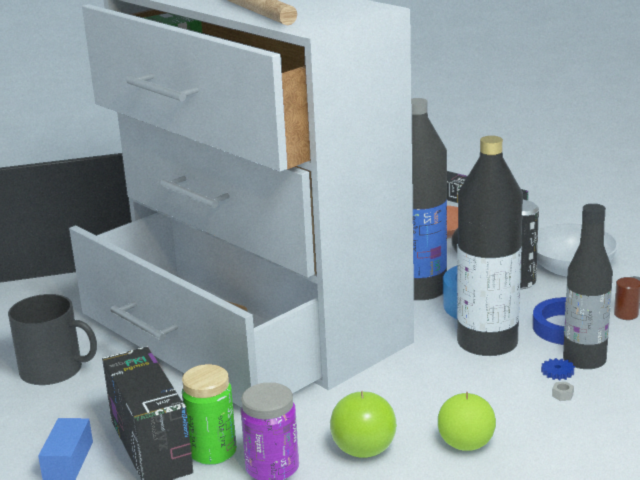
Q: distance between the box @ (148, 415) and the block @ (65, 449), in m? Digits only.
0.13
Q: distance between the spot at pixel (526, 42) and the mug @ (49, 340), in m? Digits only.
1.86
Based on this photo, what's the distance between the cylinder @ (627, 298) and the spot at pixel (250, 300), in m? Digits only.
0.56
